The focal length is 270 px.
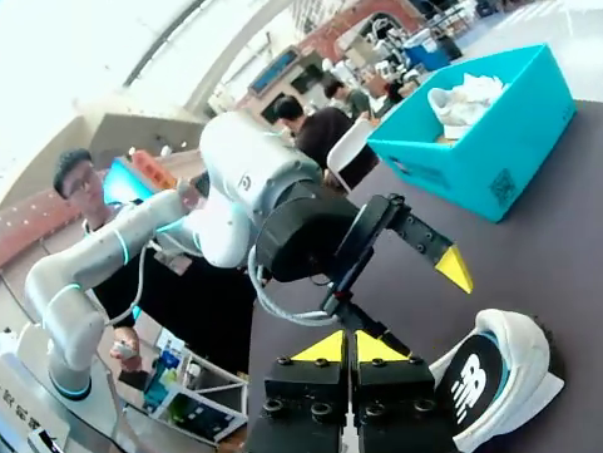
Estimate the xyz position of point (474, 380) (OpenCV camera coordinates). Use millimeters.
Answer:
(123, 117, 140)

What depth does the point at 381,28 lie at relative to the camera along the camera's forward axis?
4.48m

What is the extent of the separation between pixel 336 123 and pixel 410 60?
3378 mm

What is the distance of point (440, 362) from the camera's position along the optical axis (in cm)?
17.6

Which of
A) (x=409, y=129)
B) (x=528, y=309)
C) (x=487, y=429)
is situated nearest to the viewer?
(x=487, y=429)

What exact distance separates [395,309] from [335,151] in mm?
1363

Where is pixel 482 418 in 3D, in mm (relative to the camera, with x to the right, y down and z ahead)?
(115, 133, 112)

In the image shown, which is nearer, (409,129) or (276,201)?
(276,201)

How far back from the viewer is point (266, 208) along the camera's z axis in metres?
0.28

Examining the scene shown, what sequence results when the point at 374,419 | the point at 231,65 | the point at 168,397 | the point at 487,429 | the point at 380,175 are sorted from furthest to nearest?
the point at 231,65
the point at 168,397
the point at 380,175
the point at 487,429
the point at 374,419

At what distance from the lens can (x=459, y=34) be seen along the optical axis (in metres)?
3.65

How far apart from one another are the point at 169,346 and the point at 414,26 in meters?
7.30

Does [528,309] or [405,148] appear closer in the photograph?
[528,309]

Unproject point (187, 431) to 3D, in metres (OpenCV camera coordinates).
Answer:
(-1.195, 1.858, 1.763)

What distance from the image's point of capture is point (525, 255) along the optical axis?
0.761 feet

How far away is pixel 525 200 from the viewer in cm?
27.2

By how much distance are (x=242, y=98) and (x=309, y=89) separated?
73.84 inches

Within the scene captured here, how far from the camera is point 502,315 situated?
12.9 cm

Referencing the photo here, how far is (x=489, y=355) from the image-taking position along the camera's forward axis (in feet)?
0.44

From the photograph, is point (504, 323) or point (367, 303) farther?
point (367, 303)

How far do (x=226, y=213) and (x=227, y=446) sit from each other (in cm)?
252.1

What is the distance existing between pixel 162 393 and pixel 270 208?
2.13m

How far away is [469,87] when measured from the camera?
0.40 meters
